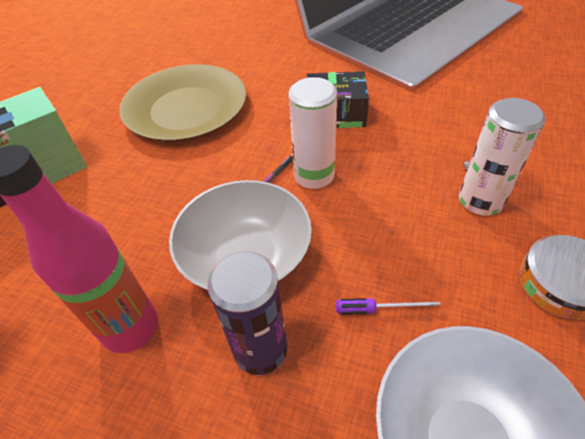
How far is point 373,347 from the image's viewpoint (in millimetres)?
424

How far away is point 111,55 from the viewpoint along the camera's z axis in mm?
807

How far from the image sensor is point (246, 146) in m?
0.623

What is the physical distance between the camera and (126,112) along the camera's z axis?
659mm

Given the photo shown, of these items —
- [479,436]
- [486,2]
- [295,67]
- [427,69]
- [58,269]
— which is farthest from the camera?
[486,2]

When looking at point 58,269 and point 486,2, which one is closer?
point 58,269

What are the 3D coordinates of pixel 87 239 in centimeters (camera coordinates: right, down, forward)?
(-15.5, 1.5, 32.8)

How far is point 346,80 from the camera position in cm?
62.6

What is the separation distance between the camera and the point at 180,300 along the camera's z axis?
0.468 m

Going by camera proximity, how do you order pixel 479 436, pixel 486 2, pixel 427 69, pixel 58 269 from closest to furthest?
pixel 58 269 < pixel 479 436 < pixel 427 69 < pixel 486 2

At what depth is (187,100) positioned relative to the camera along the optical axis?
696mm

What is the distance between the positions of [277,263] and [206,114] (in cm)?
30.3

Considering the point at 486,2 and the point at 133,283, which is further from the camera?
the point at 486,2

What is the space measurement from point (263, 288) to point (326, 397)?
5.75 inches

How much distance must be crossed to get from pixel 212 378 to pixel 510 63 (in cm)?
67.8

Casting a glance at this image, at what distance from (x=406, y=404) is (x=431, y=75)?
20.74 inches

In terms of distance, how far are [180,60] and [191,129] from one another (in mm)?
212

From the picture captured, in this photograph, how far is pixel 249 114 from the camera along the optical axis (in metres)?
0.670

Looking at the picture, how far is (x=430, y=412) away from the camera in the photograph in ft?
1.242

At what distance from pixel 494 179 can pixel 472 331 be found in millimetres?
180

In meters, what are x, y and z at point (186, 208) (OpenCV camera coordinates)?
(-0.122, -0.013, 0.497)

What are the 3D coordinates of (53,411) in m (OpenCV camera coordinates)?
(-0.220, 0.176, 0.400)
